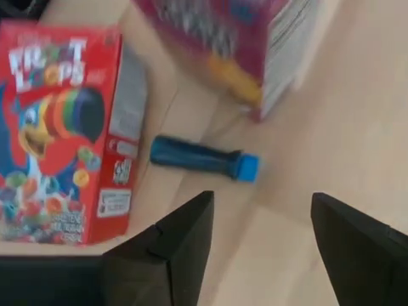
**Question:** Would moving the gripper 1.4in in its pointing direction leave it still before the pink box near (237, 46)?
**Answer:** No.

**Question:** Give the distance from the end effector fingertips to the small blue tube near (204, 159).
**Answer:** 2.9in.

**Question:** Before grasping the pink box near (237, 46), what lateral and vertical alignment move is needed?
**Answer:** Left by 0.5in / up by 2.3in.

